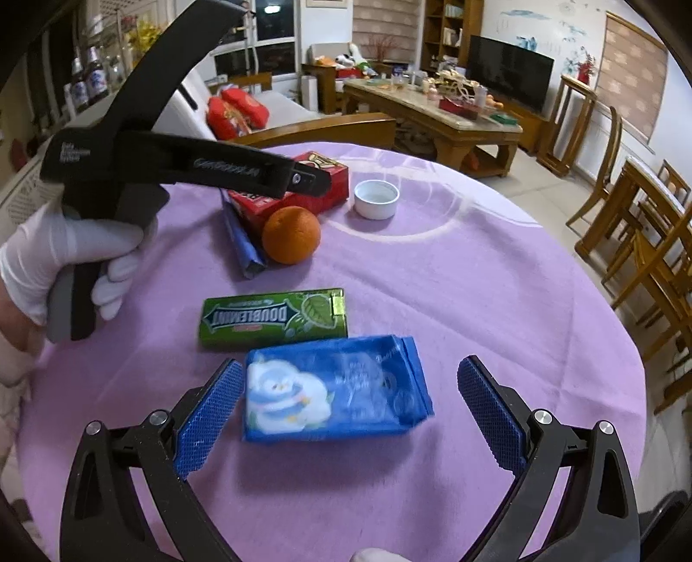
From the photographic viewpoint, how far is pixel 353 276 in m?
0.18

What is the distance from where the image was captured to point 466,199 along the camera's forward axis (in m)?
0.23

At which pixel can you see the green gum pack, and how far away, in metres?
[273, 318], 0.135 metres

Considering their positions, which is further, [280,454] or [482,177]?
[482,177]

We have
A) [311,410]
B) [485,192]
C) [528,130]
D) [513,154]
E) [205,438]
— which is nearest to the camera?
[205,438]

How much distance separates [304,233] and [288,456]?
13.1cm

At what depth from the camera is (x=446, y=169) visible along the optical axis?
262 mm

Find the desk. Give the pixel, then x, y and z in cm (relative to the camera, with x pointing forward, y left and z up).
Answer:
(498, 282), at (17.2, -11.0, 0.6)

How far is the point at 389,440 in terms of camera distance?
0.377ft

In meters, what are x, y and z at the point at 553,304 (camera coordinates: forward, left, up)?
(0.156, -0.153, -0.011)

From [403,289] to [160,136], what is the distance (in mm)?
156

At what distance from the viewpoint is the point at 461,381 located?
10.7cm

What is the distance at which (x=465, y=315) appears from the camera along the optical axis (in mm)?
157

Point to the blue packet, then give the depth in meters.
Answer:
(332,388), 0.108 meters

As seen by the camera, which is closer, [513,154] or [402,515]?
[402,515]

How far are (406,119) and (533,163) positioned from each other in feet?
5.58

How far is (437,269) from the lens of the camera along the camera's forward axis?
0.18 meters

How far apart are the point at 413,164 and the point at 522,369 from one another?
0.761 feet

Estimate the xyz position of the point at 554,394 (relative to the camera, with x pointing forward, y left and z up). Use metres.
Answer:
(0.119, -0.128, -0.064)

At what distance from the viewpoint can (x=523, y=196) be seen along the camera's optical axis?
1.61 meters
